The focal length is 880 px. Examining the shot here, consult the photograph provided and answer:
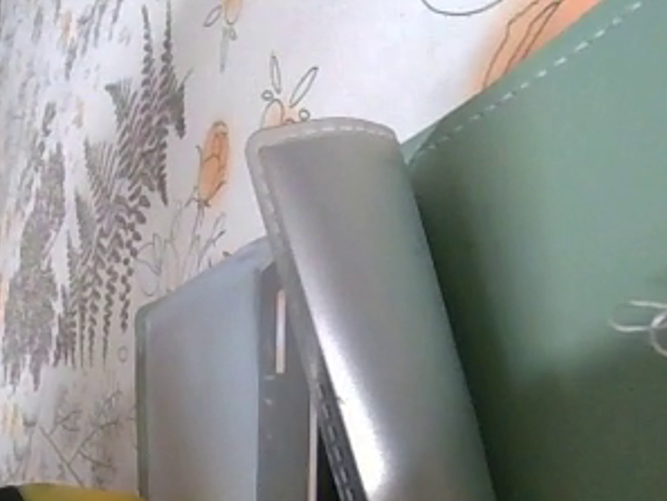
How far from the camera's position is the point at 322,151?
0.101 meters

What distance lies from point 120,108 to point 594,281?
0.753 ft

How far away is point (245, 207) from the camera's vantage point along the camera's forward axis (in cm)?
18.3

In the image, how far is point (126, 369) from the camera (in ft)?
0.814

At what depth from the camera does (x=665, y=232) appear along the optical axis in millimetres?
79

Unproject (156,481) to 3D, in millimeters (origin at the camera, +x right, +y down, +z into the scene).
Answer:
(-36, 47, 174)

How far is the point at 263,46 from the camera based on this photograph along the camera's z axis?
185 millimetres

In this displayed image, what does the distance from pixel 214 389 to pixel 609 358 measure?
0.085 meters

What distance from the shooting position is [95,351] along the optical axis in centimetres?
28.3

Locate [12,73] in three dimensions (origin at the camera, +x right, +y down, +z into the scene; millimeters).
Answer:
(-198, -108, 545)

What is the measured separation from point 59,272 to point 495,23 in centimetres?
27.1

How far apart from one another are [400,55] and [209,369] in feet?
0.205

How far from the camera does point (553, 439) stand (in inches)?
3.46

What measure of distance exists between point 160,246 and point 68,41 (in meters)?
0.191

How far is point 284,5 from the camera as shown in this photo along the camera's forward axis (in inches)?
7.00

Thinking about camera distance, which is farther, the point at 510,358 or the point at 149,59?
the point at 149,59

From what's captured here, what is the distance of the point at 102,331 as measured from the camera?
277 millimetres

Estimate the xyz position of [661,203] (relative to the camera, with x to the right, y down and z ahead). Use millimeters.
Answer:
(29, -4, 80)

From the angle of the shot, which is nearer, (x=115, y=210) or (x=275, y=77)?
(x=275, y=77)

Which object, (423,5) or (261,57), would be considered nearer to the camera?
(423,5)

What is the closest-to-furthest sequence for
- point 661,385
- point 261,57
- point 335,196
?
1. point 661,385
2. point 335,196
3. point 261,57

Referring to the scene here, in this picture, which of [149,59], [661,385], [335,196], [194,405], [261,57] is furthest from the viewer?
[149,59]

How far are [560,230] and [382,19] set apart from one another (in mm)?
63
